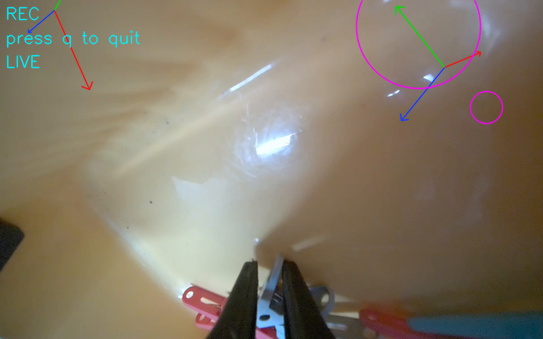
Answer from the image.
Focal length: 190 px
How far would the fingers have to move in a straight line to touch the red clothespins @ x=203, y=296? Around 6.6 centimeters, I'd say.
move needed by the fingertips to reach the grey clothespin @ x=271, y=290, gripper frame It's 0.1 centimeters to the right, 0.3 centimeters down and 0.6 centimeters back.
